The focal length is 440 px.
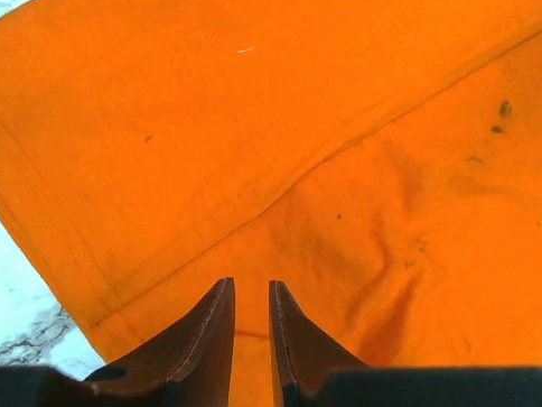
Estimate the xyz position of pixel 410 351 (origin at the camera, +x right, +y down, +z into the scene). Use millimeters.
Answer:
(68, 72, 210)

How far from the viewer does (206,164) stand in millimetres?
208

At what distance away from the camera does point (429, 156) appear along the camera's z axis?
214 mm

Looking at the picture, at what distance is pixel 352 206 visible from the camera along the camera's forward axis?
21.3 centimetres

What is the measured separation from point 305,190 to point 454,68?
3.49 inches

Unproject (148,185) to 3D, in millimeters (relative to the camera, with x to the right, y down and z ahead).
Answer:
(-58, -8, 209)

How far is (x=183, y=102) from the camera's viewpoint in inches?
8.20

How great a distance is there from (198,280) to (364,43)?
136mm

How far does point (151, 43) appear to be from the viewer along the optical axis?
0.677 feet

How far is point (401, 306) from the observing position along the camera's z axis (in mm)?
210

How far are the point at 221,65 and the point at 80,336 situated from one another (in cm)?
15.0

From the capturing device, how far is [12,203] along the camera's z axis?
205 millimetres

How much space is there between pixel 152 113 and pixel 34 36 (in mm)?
61

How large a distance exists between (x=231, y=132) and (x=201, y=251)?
0.189ft

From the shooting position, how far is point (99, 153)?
20.8 centimetres

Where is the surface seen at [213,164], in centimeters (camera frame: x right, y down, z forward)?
(-2.7, -1.8, 20.8)

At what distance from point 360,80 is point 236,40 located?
60 millimetres

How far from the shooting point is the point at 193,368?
0.076 metres
